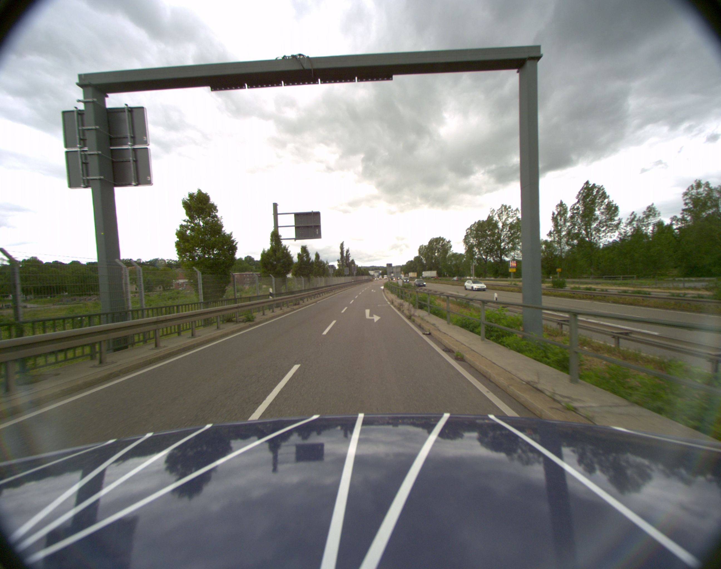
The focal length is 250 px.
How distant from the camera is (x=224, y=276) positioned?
438 inches

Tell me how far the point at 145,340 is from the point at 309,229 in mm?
17579

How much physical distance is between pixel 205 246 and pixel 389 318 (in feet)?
28.4

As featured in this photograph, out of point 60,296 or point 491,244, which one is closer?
point 60,296

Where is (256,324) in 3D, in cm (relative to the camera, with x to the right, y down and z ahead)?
(-453, 159, 1090)

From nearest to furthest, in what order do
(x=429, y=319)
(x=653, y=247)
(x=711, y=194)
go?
(x=429, y=319)
(x=711, y=194)
(x=653, y=247)

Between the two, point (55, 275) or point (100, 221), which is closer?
point (55, 275)

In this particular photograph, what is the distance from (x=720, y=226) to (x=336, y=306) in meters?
50.0

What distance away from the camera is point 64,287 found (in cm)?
524

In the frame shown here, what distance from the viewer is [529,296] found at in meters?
6.47

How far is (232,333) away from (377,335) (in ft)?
17.4

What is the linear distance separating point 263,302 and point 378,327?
6296 millimetres

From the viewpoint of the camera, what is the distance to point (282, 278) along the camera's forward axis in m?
19.3

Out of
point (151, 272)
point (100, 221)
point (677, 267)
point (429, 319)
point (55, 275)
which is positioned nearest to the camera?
point (55, 275)

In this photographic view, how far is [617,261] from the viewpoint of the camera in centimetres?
4767

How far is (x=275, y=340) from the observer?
317 inches

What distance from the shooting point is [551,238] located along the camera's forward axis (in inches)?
2322

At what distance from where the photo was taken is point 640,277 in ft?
147

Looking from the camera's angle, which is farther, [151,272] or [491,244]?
[491,244]

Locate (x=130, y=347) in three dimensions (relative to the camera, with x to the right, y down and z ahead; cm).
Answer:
(-587, 151, 642)

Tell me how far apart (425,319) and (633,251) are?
57968 mm

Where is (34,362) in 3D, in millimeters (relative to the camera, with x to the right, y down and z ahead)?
(-5108, 1177, 3945)

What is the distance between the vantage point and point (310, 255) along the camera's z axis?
26.6 meters
